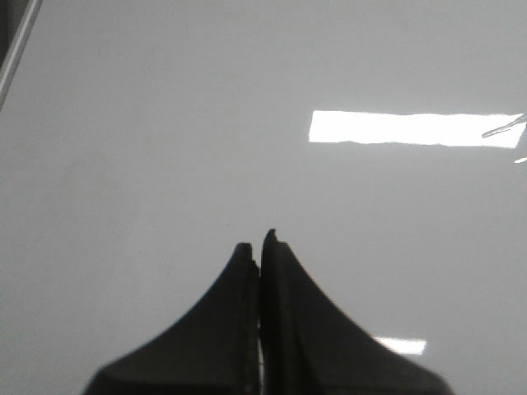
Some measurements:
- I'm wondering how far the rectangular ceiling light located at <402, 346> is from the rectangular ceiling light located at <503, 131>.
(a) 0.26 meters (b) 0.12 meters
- a
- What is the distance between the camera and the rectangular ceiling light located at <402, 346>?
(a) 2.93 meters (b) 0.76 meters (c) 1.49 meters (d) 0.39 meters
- d
